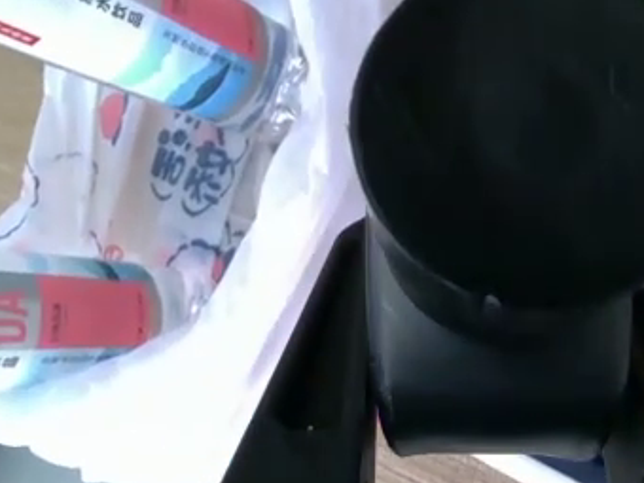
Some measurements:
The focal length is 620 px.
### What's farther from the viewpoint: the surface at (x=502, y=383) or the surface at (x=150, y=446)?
Of the surface at (x=502, y=383) and the surface at (x=150, y=446), the more distant from the viewpoint is the surface at (x=150, y=446).

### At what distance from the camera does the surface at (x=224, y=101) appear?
From the viewpoint of this photo, the surface at (x=224, y=101) is 28 cm away.

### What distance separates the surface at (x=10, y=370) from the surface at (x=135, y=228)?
The estimated distance from the surface at (x=135, y=228) to the surface at (x=10, y=370) is 13 cm.

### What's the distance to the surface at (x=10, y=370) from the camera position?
From the lens, the surface at (x=10, y=370) is about 26 cm away.

